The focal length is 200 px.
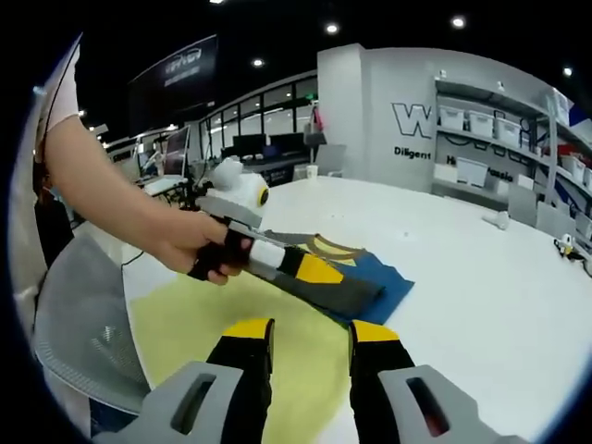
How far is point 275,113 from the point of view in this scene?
12.641 ft

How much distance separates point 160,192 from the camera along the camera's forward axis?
617 mm

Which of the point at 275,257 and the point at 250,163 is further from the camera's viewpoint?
the point at 250,163

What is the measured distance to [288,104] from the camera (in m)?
3.56

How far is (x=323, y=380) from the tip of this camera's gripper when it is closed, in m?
0.12

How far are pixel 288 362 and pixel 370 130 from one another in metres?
2.86

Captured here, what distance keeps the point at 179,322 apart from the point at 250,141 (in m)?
3.06

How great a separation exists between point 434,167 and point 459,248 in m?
1.67

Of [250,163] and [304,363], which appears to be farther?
[250,163]

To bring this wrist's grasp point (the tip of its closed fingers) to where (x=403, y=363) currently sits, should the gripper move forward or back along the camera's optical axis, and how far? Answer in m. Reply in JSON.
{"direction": "back", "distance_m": 0.069}

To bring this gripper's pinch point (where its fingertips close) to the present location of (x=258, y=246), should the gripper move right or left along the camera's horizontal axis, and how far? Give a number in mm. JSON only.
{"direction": "left", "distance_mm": 59}

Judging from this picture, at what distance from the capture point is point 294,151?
3.10 meters

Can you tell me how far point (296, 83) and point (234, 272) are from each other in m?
4.35

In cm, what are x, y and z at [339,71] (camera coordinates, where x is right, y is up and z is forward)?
(44.8, 224.3, 204.5)

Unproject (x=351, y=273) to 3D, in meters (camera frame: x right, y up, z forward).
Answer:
(0.080, -0.076, 0.345)

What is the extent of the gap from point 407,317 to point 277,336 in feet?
0.62

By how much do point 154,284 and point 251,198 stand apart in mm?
307

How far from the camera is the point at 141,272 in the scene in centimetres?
33.7

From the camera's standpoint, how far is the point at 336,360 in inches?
7.66

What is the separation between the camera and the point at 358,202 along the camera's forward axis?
29.11 inches

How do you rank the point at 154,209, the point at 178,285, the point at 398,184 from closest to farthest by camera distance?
the point at 154,209 → the point at 178,285 → the point at 398,184

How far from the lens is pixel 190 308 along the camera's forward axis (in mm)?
264

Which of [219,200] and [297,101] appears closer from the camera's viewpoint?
[219,200]

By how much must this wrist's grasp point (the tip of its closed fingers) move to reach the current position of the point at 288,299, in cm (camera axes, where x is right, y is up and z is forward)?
(-4.1, -5.1, 16.6)

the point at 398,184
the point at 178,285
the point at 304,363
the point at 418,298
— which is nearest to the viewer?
the point at 304,363

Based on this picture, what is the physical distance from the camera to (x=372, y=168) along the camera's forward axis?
8.551 ft

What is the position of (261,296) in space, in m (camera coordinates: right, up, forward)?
(-0.074, -0.106, 0.300)
